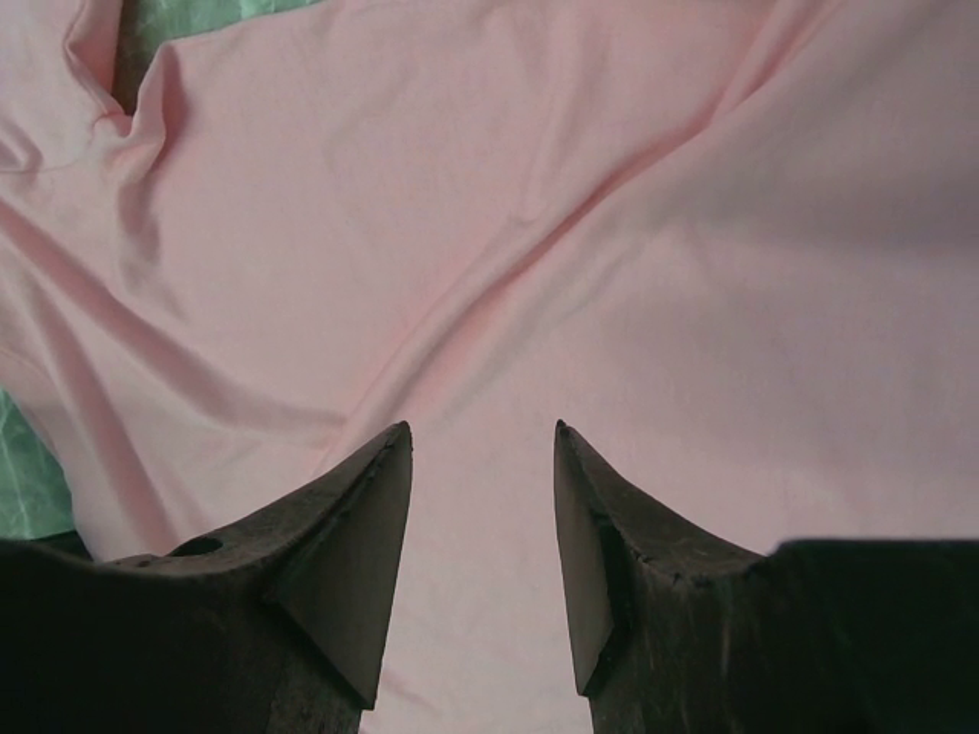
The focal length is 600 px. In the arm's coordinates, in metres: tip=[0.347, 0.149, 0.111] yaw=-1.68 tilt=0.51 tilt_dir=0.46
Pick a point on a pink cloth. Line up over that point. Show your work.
Pink cloth: at (675, 228)
Where the gripper would land: (562, 305)
Error right in the picture ≈ 0.039 m
Error up in the picture ≈ 0.033 m
Picture right, in the arm's axes = (cos(yaw), sin(yaw)) = (cos(-1.68), sin(-1.68)) = (-0.109, -0.994)
Picture up, in the arm's axes = (-sin(yaw), cos(yaw)) = (0.994, -0.109)
Move = error right × picture right + error up × picture up = 0.039 × (-0.109, -0.994) + 0.033 × (0.994, -0.109) = (0.029, -0.042) m
Target = tip + move = (0.347, 0.149) + (0.029, -0.042) = (0.376, 0.107) m
Length of the move = √(0.029² + (-0.042)²) = 0.051 m
Lined up before moving (within 0.02 m)? 0.051 ≥ 0.02, so no
